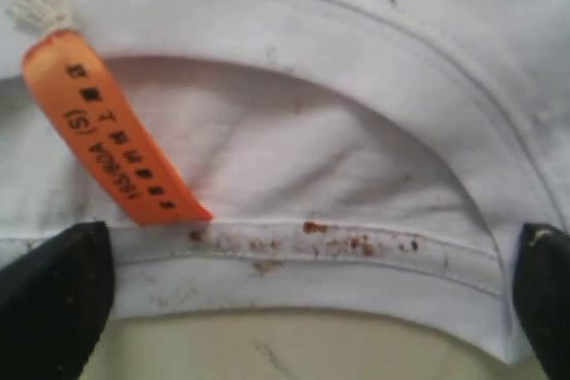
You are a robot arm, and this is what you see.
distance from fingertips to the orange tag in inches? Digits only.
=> 2.1
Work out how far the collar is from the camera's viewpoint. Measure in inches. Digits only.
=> 4.9
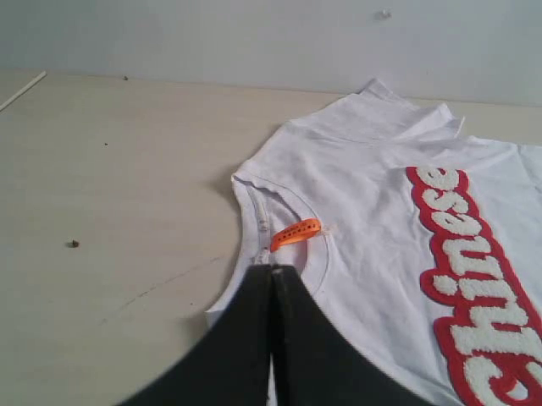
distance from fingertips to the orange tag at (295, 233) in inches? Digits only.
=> 9.9
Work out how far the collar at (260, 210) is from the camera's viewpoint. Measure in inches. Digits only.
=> 16.3
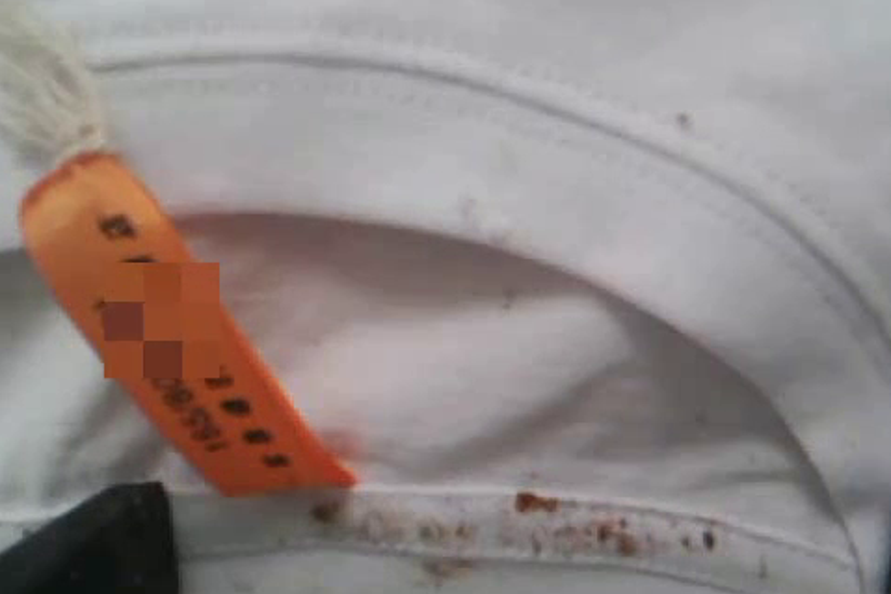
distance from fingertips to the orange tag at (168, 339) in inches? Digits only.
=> 2.1
